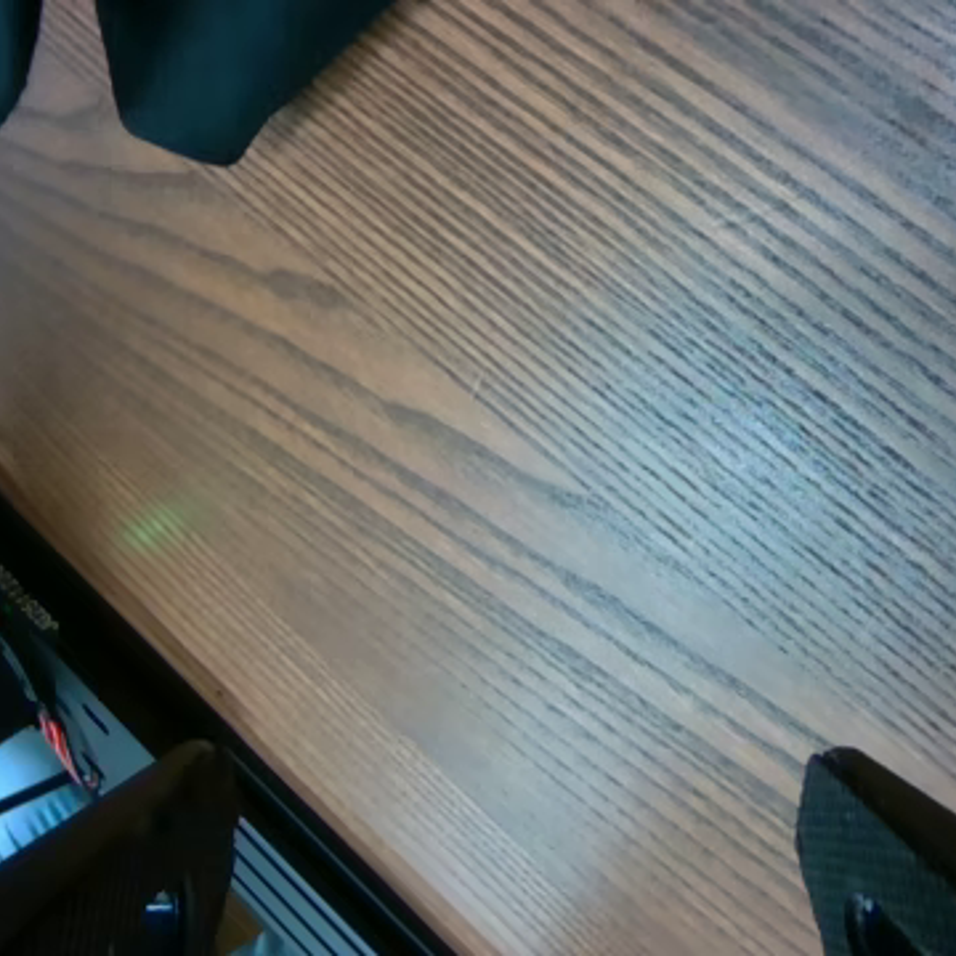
Q: What planar move lines the claw up with the garment at 189,88, no forward motion?
A: You'd go 6.9cm left and 7.0cm up.
Q: What depth does the camera see the garment at 189,88 at?
A: Roughly 18.0cm.
